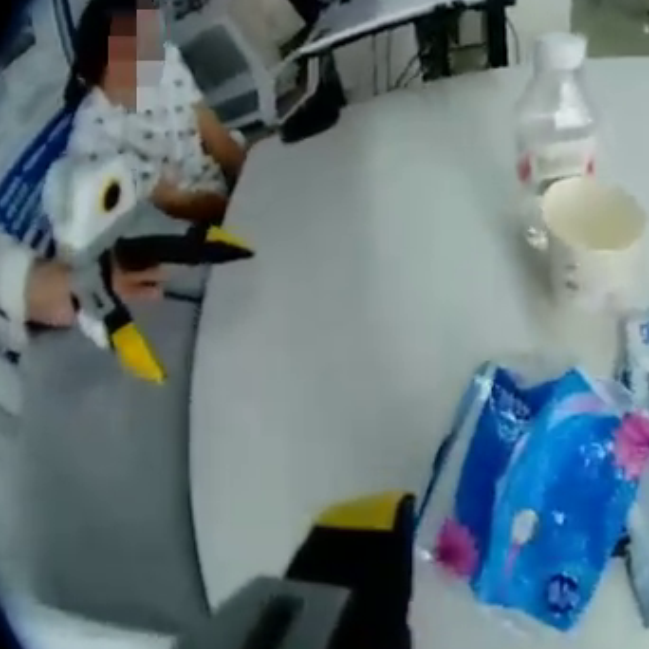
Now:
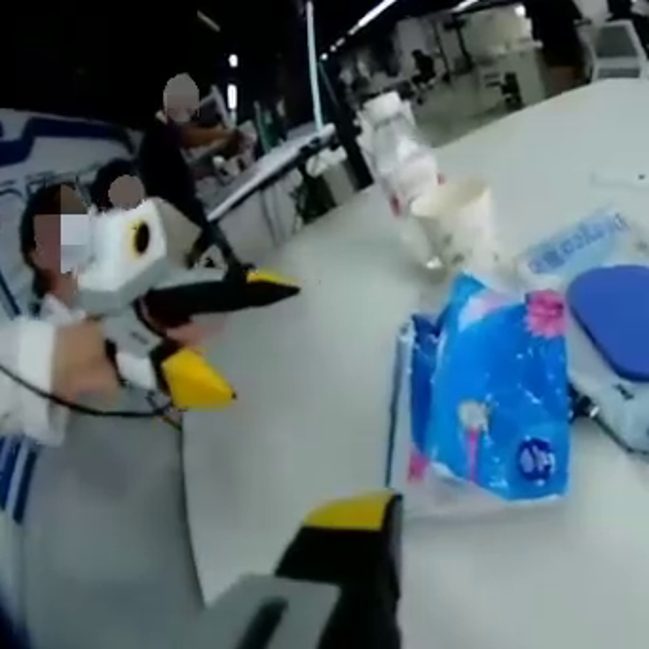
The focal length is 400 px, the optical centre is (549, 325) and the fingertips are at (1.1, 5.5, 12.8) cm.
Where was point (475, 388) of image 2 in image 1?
[537, 499]
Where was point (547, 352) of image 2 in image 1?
[619, 494]
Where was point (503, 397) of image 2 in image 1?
[559, 521]
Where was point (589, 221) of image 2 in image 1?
out of view
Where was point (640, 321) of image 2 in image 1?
out of view
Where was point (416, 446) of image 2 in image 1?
[459, 523]
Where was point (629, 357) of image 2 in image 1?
out of view
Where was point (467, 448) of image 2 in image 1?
[508, 561]
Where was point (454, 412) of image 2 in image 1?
[509, 522]
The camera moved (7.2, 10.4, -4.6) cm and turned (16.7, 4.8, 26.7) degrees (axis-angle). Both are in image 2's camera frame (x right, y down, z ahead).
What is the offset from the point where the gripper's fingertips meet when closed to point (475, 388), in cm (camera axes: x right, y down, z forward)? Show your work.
Match in image 1: (537, 499)
Lens distortion: small
Without the rotation = (537, 499) rotated by (-16.7, -4.8, -26.7) degrees = (624, 649)
Parallax in y = 649 - 388 = 261 px
Pixels from centre = 649 - 325 = 324 px
Depth = (focal length × move down - pixels from centre × move ahead) / parallax = (400 × 10.4 - 324 × (-4.6)) / 261 = (4160 - (-1490.4)) / 261 = 5650.4 / 261 = 21.6 cm
Right of the camera = (x - centre x) × depth / focal length = (475 - 549) × 21.6 / 400 = -4.0 cm
Down from the camera = (y - centre y) × depth / focal length = (388 - 325) × 21.6 / 400 = 3.4 cm
From the fingertips = (right, down, depth) - fingertips = (-4.0, 3.4, 21.6) - (1.1, 5.5, 12.8) = (-5.1, -2.1, 8.8) cm
Would the fingertips close on that exact spot? no
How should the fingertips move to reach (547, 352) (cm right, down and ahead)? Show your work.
Match in image 1: (619, 494)
Lens distortion: noticeable, but triangulation still works here
Without the rotation = (619, 494) rotated by (-16.7, -4.8, -26.7) degrees = (702, 591)
Parallax in y = 591 - 352 = 239 px
Pixels from centre = 591 - 325 = 266 px
Depth = (focal length × move down - pixels from centre × move ahead) / parallax = (400 × 10.4 - 266 × (-4.6)) / 239 = (4160 - (-1223.6)) / 239 = 5383.6 / 239 = 22.5 cm
Right of the camera = (x - centre x) × depth / focal length = (547 - 549) × 22.5 / 400 = -0.1 cm
Down from the camera = (y - centre y) × depth / focal length = (352 - 325) × 22.5 / 400 = 1.5 cm
From the fingertips = (right, down, depth) - fingertips = (-0.1, 1.5, 22.5) - (1.1, 5.5, 12.8) = (-1.2, -4.0, 9.7) cm
Would the fingertips close on that exact spot? no
